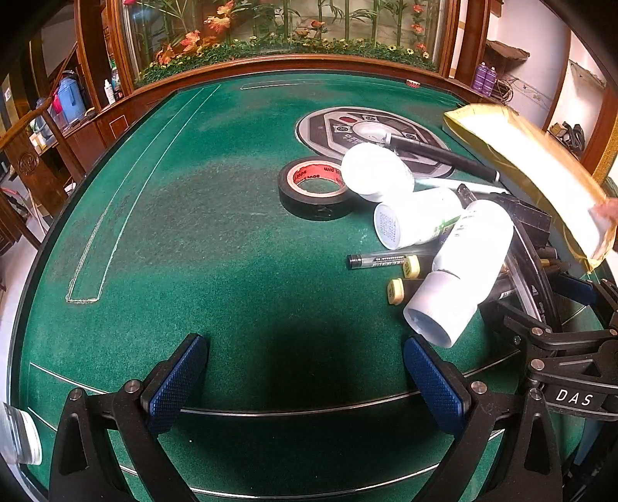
1. Depth difference? the spot at pixel (314, 332) vs. the spot at pixel (142, 382).
[A] 2.8 cm [B] 5.1 cm
B
2. Depth difference? the spot at pixel (221, 178) vs. the spot at pixel (286, 265).
[A] 5.0 cm [B] 2.7 cm [C] 1.5 cm
A
3. Depth difference? the spot at pixel (294, 200) vs. the spot at pixel (382, 361).
[A] 2.2 cm [B] 8.5 cm [C] 4.4 cm
C
